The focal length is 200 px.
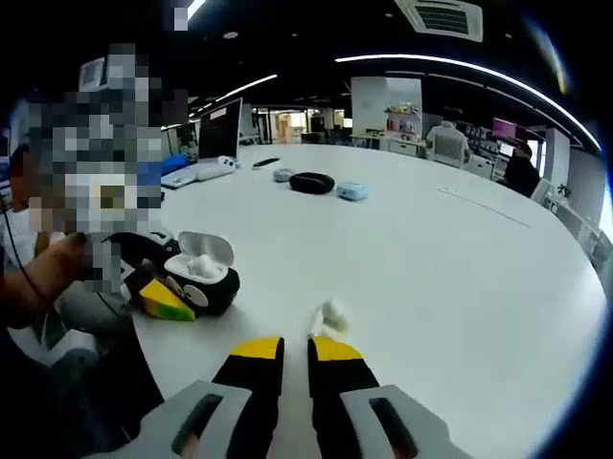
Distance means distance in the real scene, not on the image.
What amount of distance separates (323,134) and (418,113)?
3124 mm

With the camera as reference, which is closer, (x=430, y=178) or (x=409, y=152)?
(x=430, y=178)

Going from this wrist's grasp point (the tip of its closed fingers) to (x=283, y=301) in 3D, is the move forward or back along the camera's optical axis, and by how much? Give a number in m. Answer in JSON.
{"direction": "forward", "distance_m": 0.030}

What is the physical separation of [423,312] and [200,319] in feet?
0.59

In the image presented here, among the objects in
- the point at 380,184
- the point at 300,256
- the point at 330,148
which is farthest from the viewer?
the point at 330,148

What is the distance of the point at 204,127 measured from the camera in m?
0.74

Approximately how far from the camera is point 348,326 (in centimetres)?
13.3

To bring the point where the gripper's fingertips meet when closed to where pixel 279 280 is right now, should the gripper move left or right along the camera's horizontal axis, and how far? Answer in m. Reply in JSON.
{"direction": "left", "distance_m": 0.029}

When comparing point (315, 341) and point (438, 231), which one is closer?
point (315, 341)

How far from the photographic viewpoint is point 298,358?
4.51 inches

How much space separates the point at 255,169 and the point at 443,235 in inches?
21.60

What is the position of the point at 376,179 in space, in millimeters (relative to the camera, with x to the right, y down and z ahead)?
(188, -152, 448)

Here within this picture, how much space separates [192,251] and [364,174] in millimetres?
462

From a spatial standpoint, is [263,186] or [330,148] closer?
[263,186]

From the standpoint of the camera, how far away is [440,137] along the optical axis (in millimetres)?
1746

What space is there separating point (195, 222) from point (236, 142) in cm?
45.3

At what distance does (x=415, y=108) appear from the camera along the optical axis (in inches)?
100.53

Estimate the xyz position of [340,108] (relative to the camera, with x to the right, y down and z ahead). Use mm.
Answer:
(1149, -3710, 4653)

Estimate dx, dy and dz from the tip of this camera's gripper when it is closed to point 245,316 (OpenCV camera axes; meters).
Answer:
(-0.053, 0.002, 0.018)

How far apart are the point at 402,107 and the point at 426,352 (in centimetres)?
401.5

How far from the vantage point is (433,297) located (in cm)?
14.3

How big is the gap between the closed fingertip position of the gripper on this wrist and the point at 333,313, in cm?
1.7

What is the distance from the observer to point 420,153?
234.0 cm

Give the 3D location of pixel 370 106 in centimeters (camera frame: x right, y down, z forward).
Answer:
(167.6, -319.7, 378.0)

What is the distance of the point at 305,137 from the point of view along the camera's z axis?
17.451 ft

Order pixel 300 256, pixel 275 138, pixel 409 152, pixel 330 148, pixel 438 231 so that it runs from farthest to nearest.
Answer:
pixel 275 138, pixel 409 152, pixel 330 148, pixel 438 231, pixel 300 256

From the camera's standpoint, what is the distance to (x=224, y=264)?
138 mm
